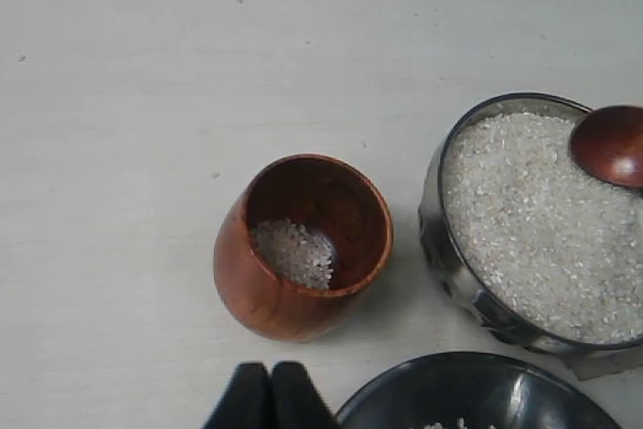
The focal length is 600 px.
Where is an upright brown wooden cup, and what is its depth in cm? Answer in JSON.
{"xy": [282, 294], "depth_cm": 23.9}
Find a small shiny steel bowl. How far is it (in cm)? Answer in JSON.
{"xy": [439, 268], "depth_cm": 29.5}
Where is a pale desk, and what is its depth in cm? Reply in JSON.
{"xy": [55, 225], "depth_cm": 30.6}
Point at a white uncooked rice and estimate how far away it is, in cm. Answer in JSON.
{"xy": [546, 225], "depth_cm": 30.2}
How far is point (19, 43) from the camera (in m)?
0.345
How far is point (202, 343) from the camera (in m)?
0.298
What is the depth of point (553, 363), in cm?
33.2
